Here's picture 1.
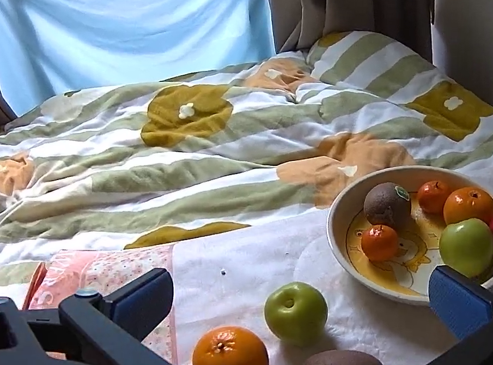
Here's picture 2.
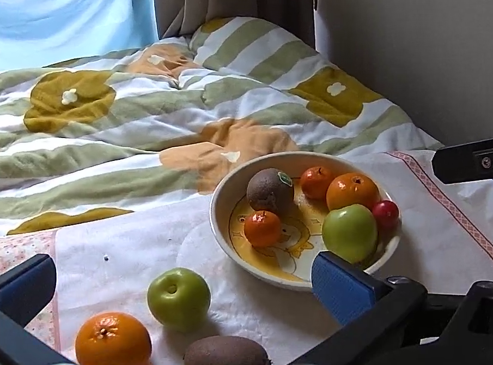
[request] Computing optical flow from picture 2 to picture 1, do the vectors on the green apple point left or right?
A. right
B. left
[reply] A. right
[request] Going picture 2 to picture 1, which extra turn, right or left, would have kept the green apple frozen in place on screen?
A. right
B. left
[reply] A. right
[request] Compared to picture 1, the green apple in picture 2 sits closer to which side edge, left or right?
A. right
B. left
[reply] B. left
